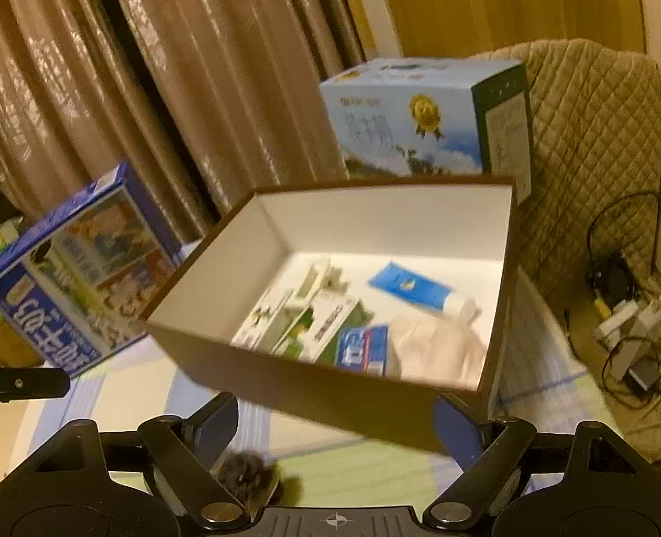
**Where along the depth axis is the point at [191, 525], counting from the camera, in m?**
I'd estimate 0.051 meters.

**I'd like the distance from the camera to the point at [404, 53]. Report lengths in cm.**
Depth: 53.9 centimeters.

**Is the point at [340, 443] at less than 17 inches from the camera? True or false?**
True

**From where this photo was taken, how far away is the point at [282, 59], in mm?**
It's roughly 1226 millimeters from the lens.

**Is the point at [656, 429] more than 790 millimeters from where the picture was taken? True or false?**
False

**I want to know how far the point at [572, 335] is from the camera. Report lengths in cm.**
That's 65.5 centimeters.

